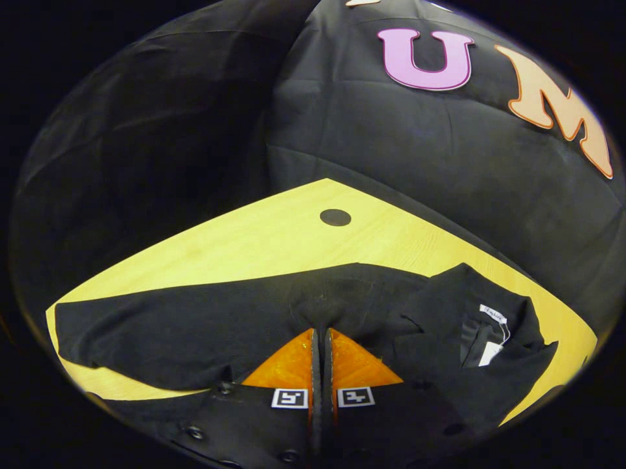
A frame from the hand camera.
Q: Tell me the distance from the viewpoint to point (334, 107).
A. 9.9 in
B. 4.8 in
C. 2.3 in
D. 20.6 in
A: D
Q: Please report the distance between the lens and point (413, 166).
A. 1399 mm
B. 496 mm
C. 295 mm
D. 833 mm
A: B
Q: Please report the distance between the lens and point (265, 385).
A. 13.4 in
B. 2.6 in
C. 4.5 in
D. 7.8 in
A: B
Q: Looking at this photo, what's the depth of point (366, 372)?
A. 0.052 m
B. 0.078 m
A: B
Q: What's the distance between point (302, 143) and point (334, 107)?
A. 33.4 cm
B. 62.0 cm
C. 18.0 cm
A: C
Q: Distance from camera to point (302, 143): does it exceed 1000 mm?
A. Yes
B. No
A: B
